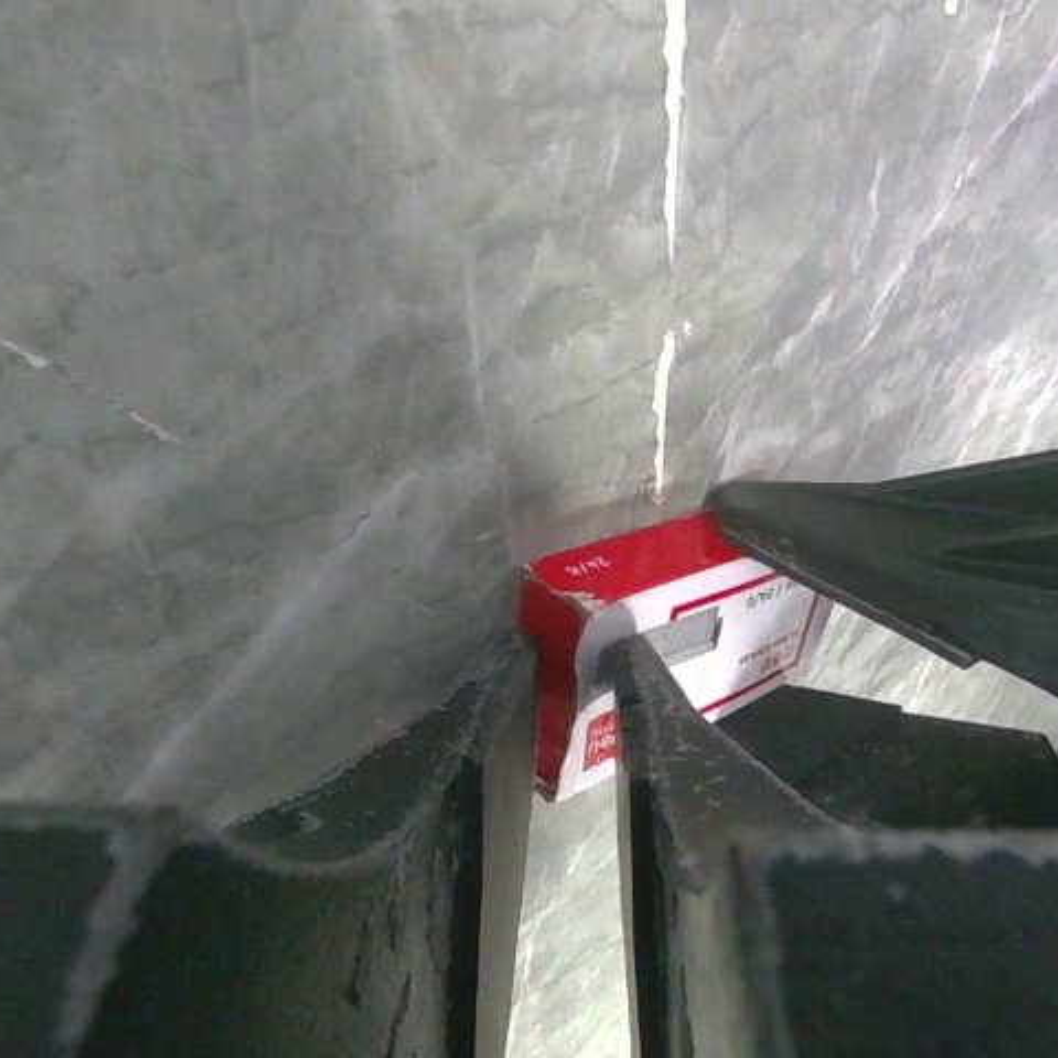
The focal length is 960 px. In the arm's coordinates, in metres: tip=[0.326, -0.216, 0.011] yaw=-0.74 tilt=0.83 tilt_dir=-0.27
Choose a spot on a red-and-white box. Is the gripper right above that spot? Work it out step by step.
Red-and-white box: pixel (660, 583)
Where the gripper would land: (575, 646)
Gap right in the image ≈ 0.012 m
Gap up in the image ≈ 0.009 m
Image right, in the arm's axes = (cos(yaw), sin(yaw)) = (cos(-0.74), sin(-0.74)) = (0.738, -0.674)
Image up, in the arm's axes = (-sin(yaw), cos(yaw)) = (0.674, 0.738)
Move = gap right × image right + gap up × image up = 0.012 × (0.738, -0.674) + 0.009 × (0.674, 0.738) = (0.015, -0.001) m
Target = tip + move = (0.326, -0.216) + (0.015, -0.001) = (0.341, -0.217) m
Length of the move = √(0.015² + (-0.001)²) = 0.015 m
Lined up (within 0.02 m)? 0.015 < 0.02, so yes
